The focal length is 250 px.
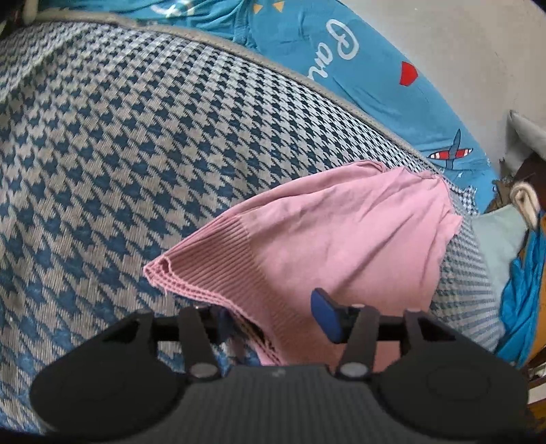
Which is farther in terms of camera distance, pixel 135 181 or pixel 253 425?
pixel 135 181

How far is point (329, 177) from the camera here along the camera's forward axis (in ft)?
0.793

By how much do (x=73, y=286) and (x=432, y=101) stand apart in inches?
26.66

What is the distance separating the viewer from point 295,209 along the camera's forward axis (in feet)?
0.648

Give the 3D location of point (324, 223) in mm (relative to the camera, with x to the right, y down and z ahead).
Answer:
(39, -8, 212)

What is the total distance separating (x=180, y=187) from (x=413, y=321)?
16.7 centimetres

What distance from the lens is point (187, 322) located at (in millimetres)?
85

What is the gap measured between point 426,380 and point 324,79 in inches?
18.35

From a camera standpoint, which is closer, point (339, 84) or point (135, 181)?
point (135, 181)

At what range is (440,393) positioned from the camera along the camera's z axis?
0.139 feet

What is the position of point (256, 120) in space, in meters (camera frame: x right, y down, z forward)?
(-0.023, -0.120, 0.254)

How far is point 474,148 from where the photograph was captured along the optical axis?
58.4 centimetres

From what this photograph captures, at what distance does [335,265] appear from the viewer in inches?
7.76

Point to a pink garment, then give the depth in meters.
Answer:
[341, 233], 0.218 meters

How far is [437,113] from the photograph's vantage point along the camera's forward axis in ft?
1.574

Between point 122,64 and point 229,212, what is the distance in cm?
21.6

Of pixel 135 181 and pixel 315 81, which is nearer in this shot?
pixel 135 181

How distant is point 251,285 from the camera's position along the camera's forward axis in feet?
0.512

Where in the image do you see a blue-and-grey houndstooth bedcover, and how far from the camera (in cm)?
(118, 136), 16.2 cm
